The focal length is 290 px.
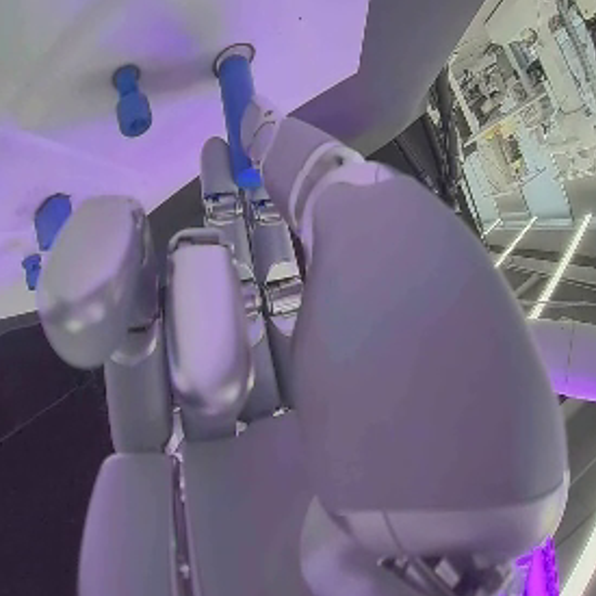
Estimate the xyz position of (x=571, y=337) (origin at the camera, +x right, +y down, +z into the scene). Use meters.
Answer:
(0.401, 0.067, 0.321)

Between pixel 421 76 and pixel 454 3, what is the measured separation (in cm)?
14.1

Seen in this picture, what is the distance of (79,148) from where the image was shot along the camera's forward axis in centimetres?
11.2

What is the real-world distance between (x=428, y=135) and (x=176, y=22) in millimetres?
680

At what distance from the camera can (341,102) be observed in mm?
254

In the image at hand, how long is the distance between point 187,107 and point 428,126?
648 mm

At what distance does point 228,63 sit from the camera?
112 mm

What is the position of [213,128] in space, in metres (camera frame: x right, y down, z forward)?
(-0.056, -0.085, 0.172)

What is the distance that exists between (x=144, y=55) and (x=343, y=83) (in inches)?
6.97

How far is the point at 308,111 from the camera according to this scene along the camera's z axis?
0.234 metres

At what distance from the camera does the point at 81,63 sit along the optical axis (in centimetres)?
7.5

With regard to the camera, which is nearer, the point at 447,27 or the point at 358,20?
the point at 358,20

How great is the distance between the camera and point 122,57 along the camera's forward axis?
84 millimetres

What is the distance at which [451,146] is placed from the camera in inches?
21.56

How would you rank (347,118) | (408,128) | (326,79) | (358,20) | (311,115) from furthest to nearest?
1. (408,128)
2. (347,118)
3. (311,115)
4. (326,79)
5. (358,20)

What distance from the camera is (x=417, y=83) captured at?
313mm

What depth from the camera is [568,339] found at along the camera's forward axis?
323mm

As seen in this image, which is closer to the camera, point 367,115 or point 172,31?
point 172,31

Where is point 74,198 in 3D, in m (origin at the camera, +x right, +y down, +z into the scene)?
(-0.131, -0.040, 0.141)

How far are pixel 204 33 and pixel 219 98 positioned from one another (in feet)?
0.157

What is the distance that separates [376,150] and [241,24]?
55.6cm

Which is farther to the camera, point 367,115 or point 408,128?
point 408,128

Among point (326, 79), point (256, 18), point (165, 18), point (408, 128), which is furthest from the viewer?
point (408, 128)
